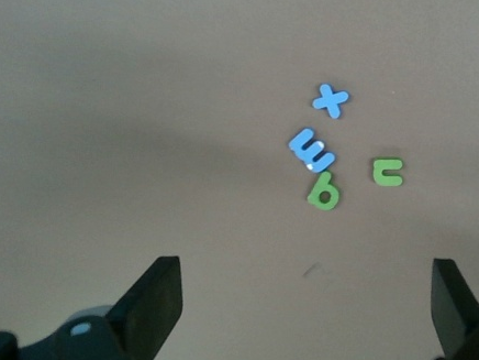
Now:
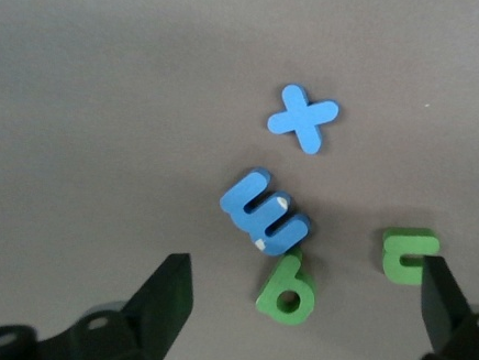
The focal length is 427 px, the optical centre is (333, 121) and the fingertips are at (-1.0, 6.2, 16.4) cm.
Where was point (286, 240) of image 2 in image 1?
[323, 164]
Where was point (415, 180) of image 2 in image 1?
[389, 131]
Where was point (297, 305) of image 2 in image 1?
[329, 199]
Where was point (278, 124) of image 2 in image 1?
[318, 104]
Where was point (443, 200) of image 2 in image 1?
[405, 142]
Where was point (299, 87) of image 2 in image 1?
[328, 85]
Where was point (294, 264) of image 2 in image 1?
[328, 177]
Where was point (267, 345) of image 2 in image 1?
[313, 222]
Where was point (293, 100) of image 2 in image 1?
[325, 91]
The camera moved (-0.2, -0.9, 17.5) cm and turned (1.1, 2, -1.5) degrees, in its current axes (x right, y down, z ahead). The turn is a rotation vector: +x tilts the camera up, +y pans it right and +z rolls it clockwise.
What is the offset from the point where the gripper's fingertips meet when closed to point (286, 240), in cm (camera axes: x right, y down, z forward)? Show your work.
Same point in image 1: (323, 164)
Lens distortion: small
Corrected for the turn = (323, 164) rotated by (-1.1, -2, 1.5) degrees = (307, 172)
Shift in y = 172 - 240 = -68 px
Pixels from centre = 172 - 121 = 51 px
Depth = (focal length * move down - pixels from centre * move ahead) / shift = (427 * (-0.9) - 51 * 17.5) / (-68) = (-384.3 - 892.5) / (-68) = -1276.8 / (-68) = 18.8 cm
Right of the camera = (x - centre x) * depth / focal length = (286 - 333) * 18.8 / 427 = -2.1 cm
Down from the camera = (y - centre y) * depth / focal length = (240 - 121) * 18.8 / 427 = 5.2 cm
Offset = (right, down, depth) - fingertips = (-2.1, 5.2, 18.8) - (-1.0, 6.2, 16.4) = (-1.1, -1.0, 2.4) cm
If I closed now, would that point be between the fingertips? no
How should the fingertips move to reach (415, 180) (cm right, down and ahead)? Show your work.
Same point in image 1: (389, 131)
Lens distortion: small
Corrected for the turn = (389, 131) rotated by (-1.1, -2, 1.5) degrees = (374, 140)
Shift in x = 374 - 415 = -41 px
Pixels from centre = 374 - 333 = 41 px
Depth = (focal length * move right - pixels from centre * move ahead) / shift = (427 * (-0.2) - 41 * 17.5) / (-41) = (-85.4 - 717.5) / (-41) = -802.9 / (-41) = 19.6 cm
Right of the camera = (x - centre x) * depth / focal length = (415 - 333) * 19.6 / 427 = 3.8 cm
Down from the camera = (y - centre y) * depth / focal length = (180 - 121) * 19.6 / 427 = 2.7 cm
Offset = (right, down, depth) - fingertips = (3.8, 2.7, 19.6) - (-1.0, 6.2, 16.4) = (4.8, -3.5, 3.2) cm
If I closed now, would that point be between the fingertips? no
